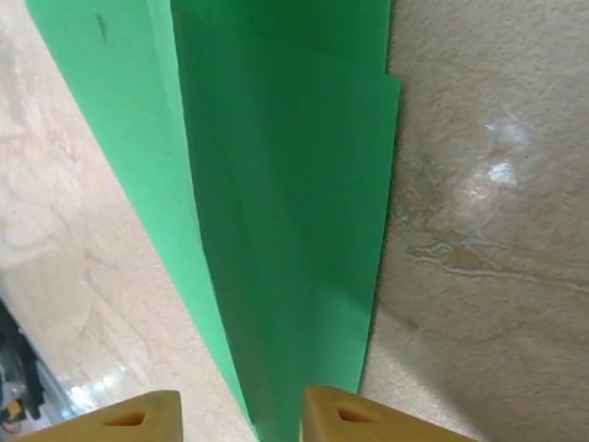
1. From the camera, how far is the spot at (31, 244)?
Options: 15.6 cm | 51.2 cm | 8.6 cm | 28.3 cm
28.3 cm
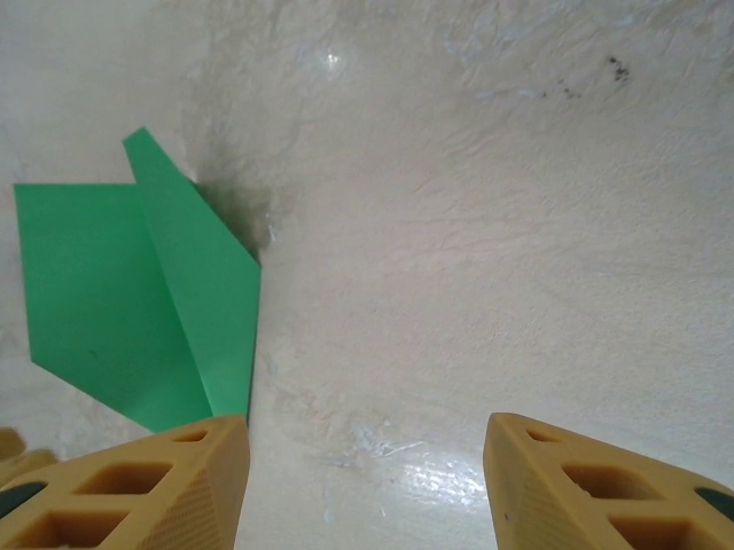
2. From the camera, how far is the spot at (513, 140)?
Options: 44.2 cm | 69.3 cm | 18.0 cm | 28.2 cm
18.0 cm
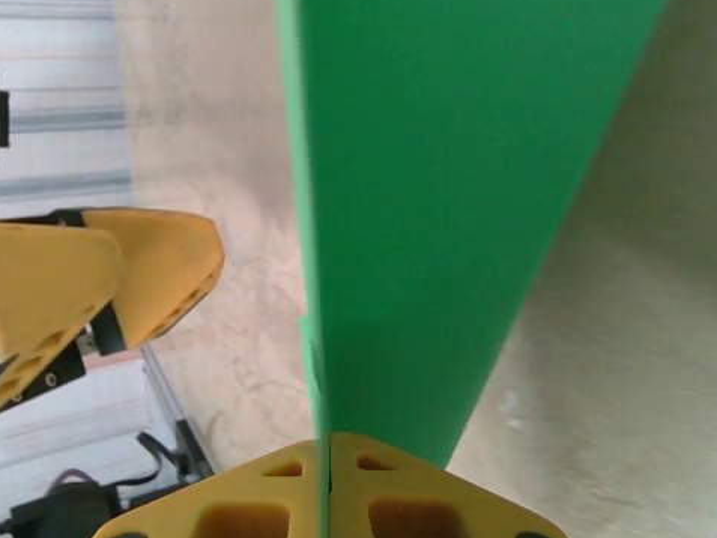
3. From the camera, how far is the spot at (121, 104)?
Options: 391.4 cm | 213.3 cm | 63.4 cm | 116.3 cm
63.4 cm
